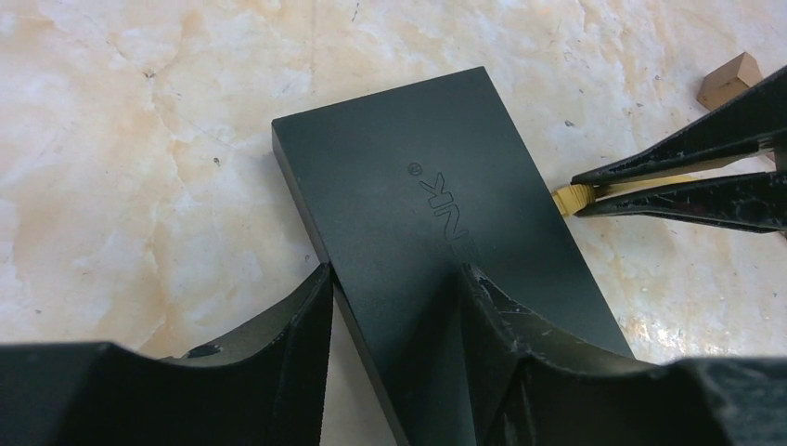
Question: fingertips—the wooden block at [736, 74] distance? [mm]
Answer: Roughly 246 millimetres.

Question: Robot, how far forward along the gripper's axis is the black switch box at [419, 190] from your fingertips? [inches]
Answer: Roughly 1.2 inches.

